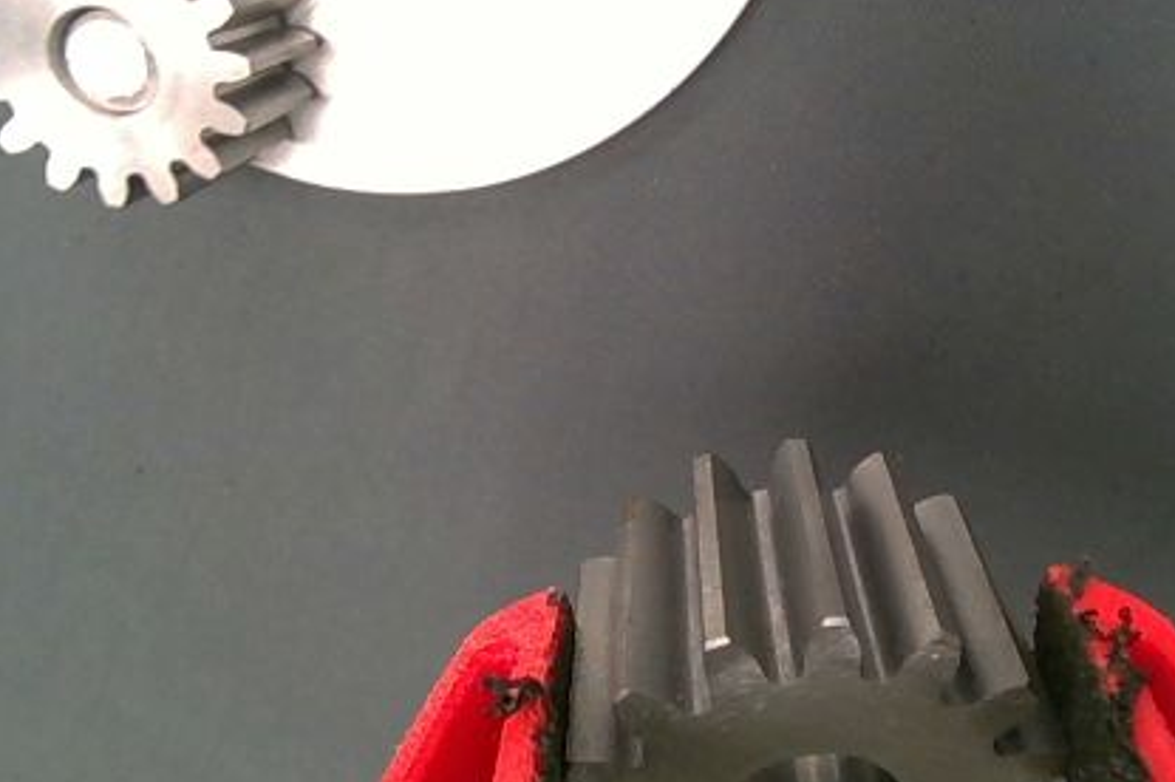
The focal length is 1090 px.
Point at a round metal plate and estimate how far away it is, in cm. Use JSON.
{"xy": [502, 26], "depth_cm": 17.1}
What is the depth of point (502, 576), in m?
0.221
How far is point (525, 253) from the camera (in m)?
0.193
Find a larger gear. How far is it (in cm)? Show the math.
Location: (816, 735)
Opposite edges: (573, 708), (1037, 708)
Size in the image = 1037 - 573 = 464 px
Real size ≈ 3.6 cm
Distance from the camera = focal length × real size / size in the image = 1090 × 3.6 / 464 = 8.5 cm
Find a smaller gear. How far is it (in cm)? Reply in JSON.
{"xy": [142, 41], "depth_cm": 14.6}
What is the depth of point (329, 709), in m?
0.235
